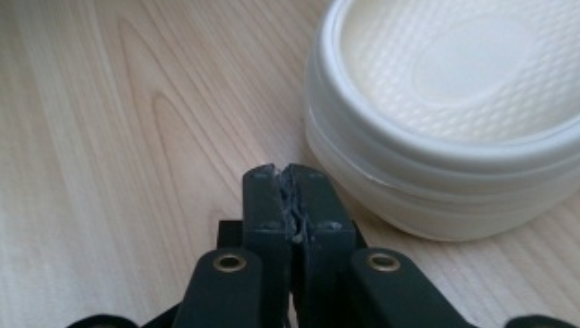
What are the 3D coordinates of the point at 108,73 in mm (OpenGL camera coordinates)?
(-80, 40, -171)

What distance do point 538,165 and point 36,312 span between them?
0.519 feet

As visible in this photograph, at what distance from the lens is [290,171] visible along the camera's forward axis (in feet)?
0.33

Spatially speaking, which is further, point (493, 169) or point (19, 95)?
point (19, 95)

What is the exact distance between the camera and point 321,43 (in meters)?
0.10

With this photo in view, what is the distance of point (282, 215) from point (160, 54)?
12.2cm

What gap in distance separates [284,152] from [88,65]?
0.10 meters

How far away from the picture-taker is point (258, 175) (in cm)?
9.8

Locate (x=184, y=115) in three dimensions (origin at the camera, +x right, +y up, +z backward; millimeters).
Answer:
(-42, 19, -158)

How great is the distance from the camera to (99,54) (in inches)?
6.91

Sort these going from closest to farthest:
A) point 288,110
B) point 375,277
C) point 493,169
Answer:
point 375,277, point 493,169, point 288,110

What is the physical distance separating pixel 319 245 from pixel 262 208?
15 mm

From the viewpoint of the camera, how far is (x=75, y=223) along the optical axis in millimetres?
140

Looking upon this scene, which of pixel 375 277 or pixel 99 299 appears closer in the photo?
pixel 375 277

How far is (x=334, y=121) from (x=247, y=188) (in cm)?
3.1

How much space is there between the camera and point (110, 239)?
0.14 m

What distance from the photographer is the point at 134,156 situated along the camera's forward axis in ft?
0.50

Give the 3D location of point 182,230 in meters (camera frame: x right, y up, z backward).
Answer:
(-0.038, -0.023, -0.137)

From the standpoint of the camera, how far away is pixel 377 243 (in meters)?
0.13

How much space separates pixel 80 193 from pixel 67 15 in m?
0.10

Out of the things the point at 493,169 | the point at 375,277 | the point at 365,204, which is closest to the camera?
the point at 375,277

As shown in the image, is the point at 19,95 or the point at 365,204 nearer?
the point at 365,204

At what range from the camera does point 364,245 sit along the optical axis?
83 mm
